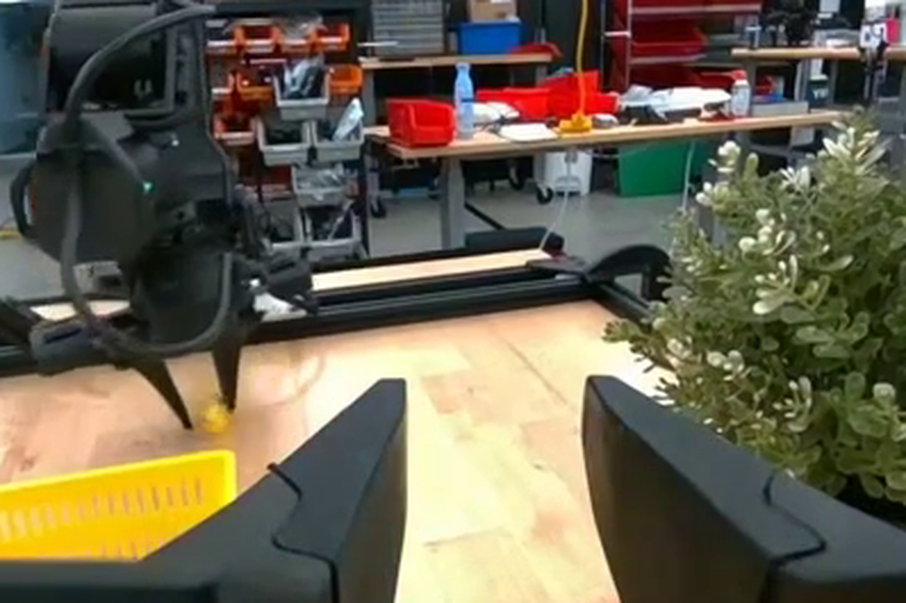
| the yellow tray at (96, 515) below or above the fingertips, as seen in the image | below |
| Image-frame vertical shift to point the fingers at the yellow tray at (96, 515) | down |
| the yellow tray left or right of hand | left |
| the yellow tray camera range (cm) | 36 |
